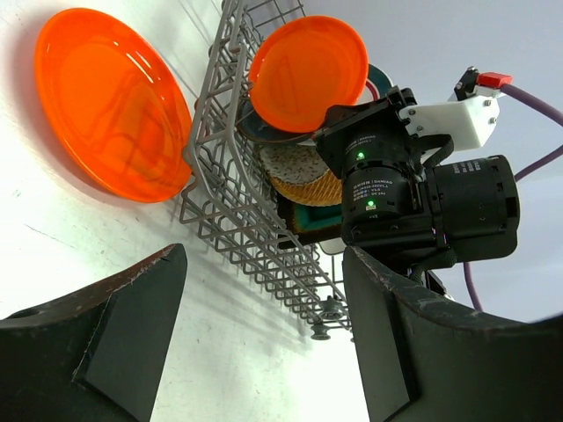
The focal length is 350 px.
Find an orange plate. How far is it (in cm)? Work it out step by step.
Position in the image: (310, 66)
Endpoints: (254, 107), (359, 37)
Size in pixels = √((359 − 254)² + (107 − 37)²) = 126 px
True size ≈ 14.8 cm
Distance = focal length × true size / size in pixels = 350 × 14.8 / 126 = 41.1 cm
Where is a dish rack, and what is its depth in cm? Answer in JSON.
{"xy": [237, 220], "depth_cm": 29.4}
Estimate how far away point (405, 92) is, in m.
0.30
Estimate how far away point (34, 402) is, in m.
0.06
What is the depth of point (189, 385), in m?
0.29
